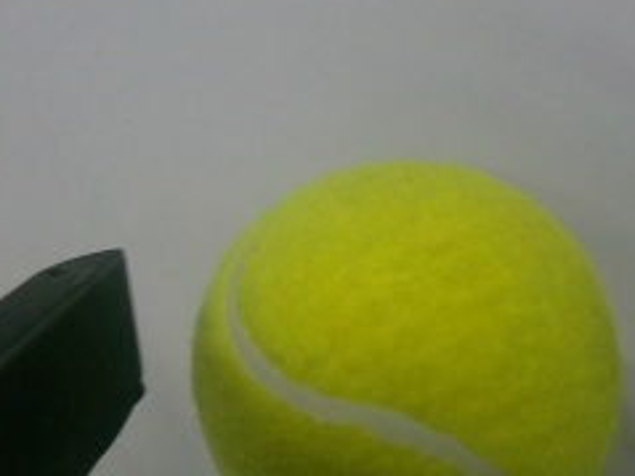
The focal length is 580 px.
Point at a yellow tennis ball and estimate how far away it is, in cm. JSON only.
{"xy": [407, 376], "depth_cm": 6.5}
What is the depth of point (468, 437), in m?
0.07
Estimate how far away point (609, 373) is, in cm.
7.8
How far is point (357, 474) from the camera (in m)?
0.07
